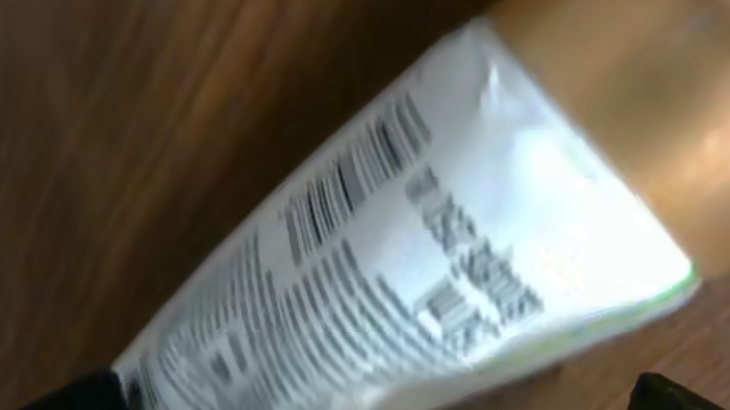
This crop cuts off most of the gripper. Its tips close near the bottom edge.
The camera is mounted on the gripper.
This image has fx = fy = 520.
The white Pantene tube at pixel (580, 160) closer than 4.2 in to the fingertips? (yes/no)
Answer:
yes
